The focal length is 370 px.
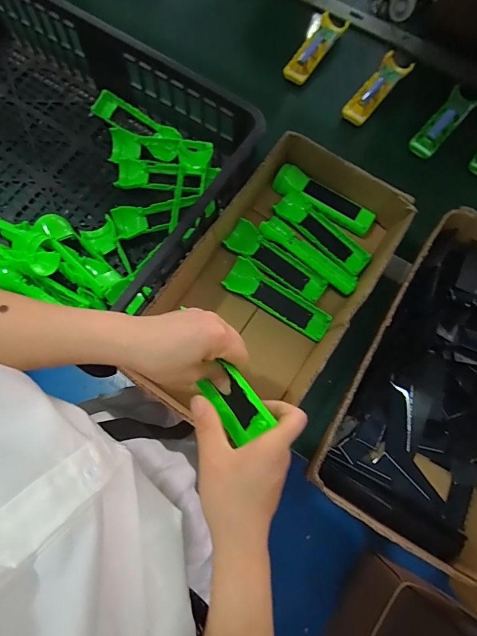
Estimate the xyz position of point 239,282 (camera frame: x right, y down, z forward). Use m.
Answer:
(0.001, -0.054, 0.554)

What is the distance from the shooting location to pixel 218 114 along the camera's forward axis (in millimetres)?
537

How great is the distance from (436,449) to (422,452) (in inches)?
0.75

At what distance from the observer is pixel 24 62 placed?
0.668 m

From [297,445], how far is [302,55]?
70.0 cm

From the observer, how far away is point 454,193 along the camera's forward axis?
0.696 m

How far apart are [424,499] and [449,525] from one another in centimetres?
4.0

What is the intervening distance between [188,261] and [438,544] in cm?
47.7

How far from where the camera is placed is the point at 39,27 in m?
0.604

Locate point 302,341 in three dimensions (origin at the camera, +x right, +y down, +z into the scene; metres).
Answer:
(0.097, 0.036, 0.563)

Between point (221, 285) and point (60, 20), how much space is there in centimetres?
47.4

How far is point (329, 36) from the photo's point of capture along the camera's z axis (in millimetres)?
716

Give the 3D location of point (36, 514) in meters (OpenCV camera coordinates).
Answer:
(-0.103, 0.100, 0.188)

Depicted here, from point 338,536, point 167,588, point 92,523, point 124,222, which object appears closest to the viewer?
point 92,523

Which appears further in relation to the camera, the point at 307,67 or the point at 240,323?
the point at 307,67

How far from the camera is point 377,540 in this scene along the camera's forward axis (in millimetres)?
1067

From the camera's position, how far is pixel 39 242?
521 mm

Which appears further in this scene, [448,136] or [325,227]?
[448,136]

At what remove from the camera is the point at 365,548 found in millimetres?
1069

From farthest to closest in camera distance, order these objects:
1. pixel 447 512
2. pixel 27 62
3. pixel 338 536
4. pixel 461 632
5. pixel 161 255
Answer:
pixel 338 536 > pixel 461 632 > pixel 27 62 > pixel 447 512 > pixel 161 255

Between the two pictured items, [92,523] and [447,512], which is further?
[447,512]

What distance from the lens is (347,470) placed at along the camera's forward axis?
47.7cm

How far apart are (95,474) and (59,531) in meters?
0.037
